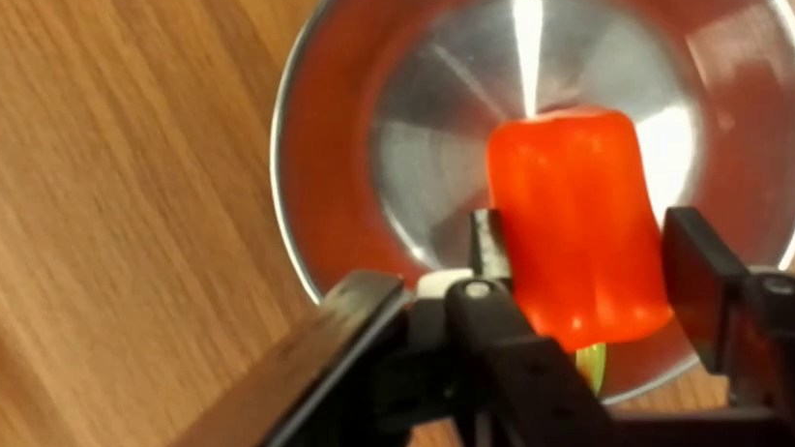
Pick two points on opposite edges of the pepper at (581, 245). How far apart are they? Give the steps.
True size ≈ 5.6 cm
Edges: (551, 114), (604, 342)
Size in the image = √((604 - 551)² + (342 - 114)²) = 234 px
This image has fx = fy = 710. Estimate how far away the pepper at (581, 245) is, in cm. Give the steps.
Distance from the camera = focal length · true size / size in the image = 710 · 5.6 / 234 = 17.0 cm
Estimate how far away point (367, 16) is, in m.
0.18
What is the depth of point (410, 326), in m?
0.12
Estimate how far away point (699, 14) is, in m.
0.18
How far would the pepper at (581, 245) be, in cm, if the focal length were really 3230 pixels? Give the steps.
Distance from the camera = focal length · true size / size in the image = 3230 · 5.6 / 234 = 77.3 cm
